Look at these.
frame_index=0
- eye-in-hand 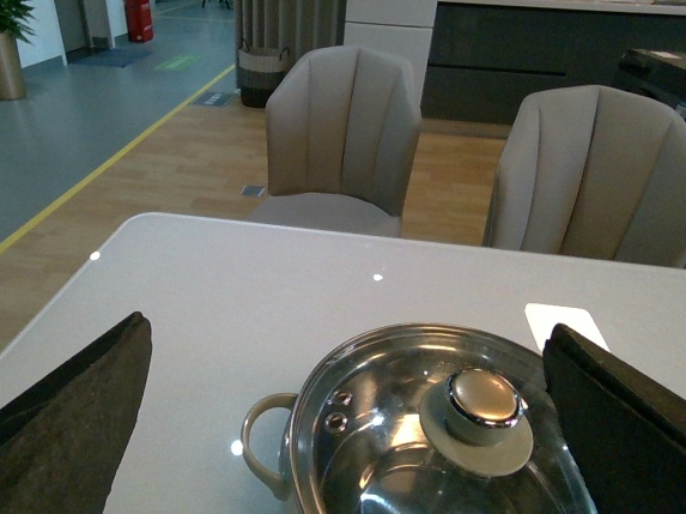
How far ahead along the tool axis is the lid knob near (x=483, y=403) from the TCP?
11.5 cm

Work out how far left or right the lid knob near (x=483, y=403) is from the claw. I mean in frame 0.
9.8 cm right

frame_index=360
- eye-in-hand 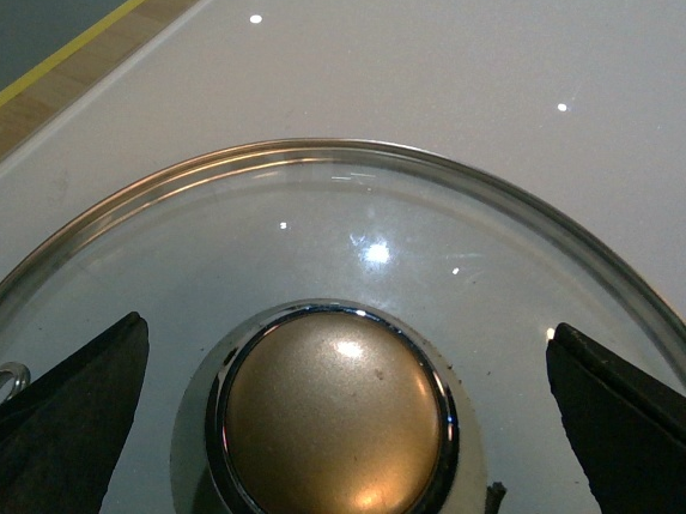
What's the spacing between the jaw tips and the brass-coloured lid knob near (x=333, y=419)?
2.6 cm

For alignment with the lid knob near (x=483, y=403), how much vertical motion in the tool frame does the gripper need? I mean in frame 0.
15.7 cm down

